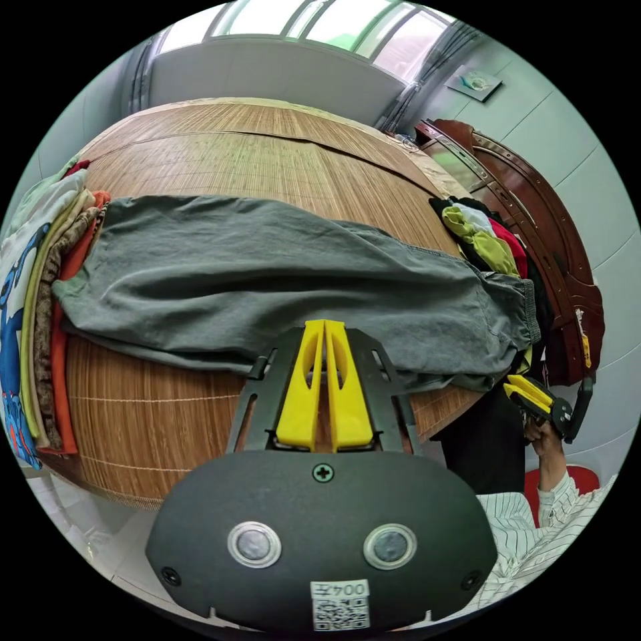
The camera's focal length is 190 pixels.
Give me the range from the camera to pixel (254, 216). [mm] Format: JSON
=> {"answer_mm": 245}
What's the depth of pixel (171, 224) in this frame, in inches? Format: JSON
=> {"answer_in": 7.9}
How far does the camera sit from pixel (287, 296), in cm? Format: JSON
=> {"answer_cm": 21.8}
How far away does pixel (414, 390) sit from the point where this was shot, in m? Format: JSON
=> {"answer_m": 0.241}
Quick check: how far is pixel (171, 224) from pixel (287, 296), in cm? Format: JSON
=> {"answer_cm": 21.7}
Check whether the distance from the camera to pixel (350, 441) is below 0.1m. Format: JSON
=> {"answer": true}
